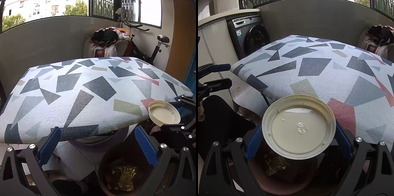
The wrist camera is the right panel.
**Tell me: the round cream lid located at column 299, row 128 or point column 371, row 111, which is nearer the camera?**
The round cream lid located at column 299, row 128

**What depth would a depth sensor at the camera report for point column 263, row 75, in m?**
About 0.282m

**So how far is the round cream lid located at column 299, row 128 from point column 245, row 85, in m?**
About 0.930m

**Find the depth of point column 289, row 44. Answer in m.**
About 0.487m

